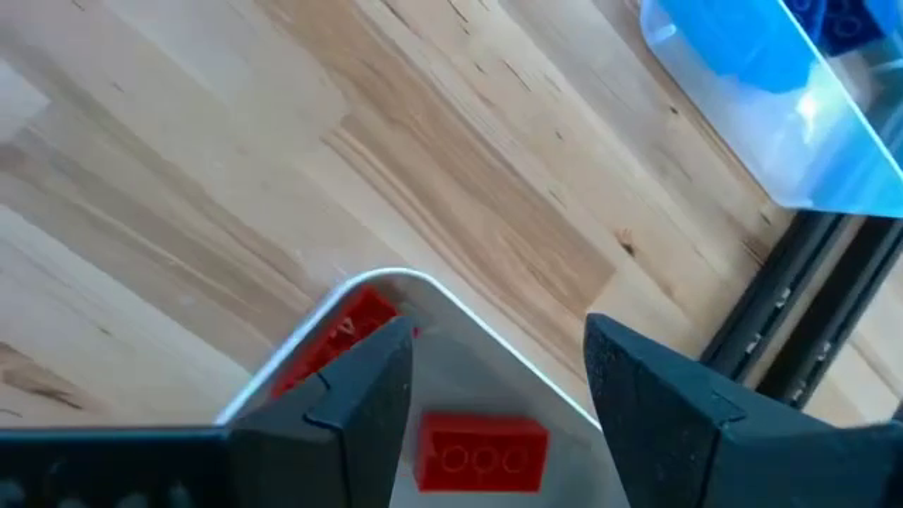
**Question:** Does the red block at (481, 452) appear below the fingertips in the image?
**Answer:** Yes.

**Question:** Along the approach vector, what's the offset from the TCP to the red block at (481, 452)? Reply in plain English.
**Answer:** The forward distance from the fingertips along the approach axis to the red block at (481, 452) is 8.9 cm.

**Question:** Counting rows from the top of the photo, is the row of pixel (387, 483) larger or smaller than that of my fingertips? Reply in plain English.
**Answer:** The row number is larger for pixel (387, 483).

